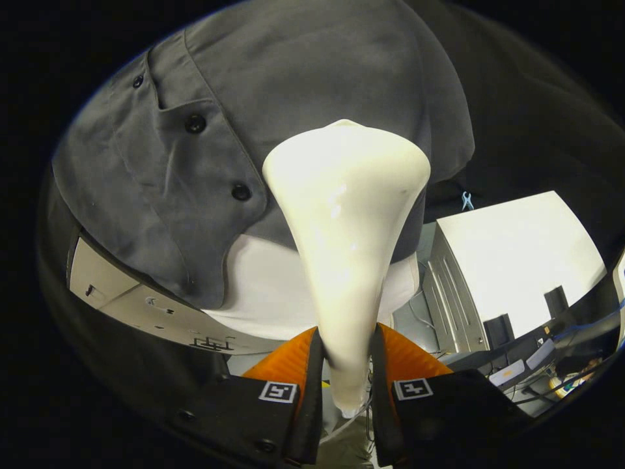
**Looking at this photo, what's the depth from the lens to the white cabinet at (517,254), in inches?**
13.5 in

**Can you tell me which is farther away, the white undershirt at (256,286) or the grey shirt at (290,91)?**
The white undershirt

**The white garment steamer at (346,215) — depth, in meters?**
0.120 m

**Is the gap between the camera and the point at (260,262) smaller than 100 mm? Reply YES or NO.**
NO

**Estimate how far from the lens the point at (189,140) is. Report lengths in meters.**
0.125 m

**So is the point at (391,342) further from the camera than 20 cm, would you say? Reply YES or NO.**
NO

